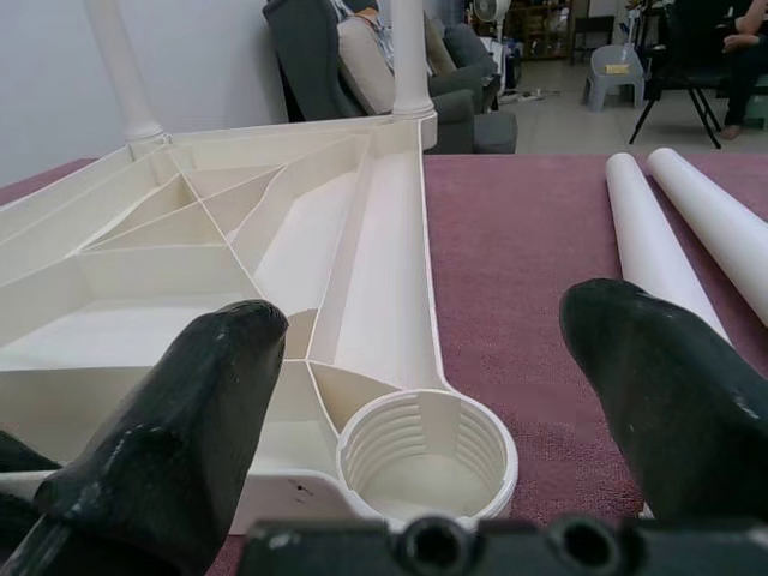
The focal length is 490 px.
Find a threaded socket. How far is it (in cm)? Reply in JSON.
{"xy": [423, 450], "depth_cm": 16.7}
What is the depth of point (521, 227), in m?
0.368
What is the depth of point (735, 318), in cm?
23.8
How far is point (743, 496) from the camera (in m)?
0.061
